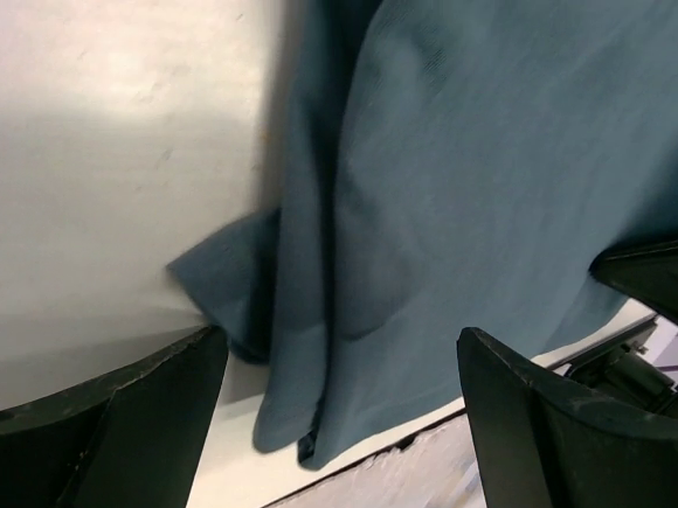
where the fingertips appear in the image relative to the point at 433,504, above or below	above
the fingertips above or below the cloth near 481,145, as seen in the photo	below
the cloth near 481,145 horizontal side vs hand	right
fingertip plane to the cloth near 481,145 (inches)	1.8
